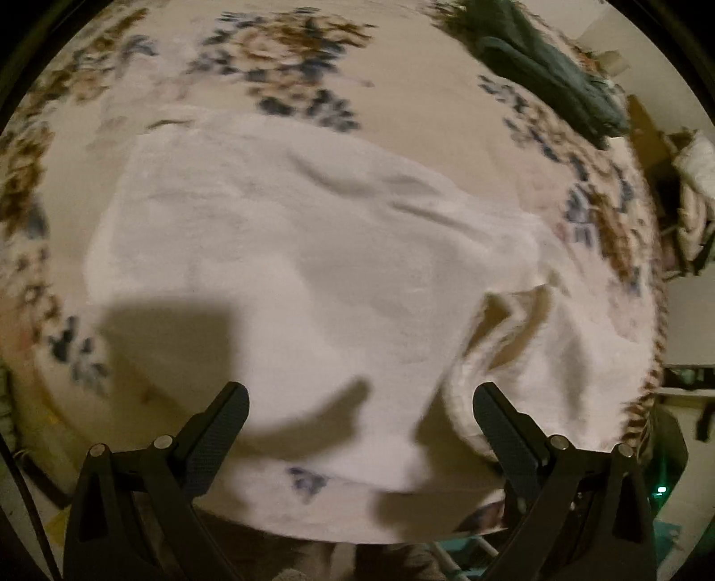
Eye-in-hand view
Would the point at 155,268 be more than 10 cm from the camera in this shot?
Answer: yes
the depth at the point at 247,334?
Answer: approx. 17 cm
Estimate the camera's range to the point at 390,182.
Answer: approx. 17 cm
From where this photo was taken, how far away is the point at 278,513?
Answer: approx. 18 cm
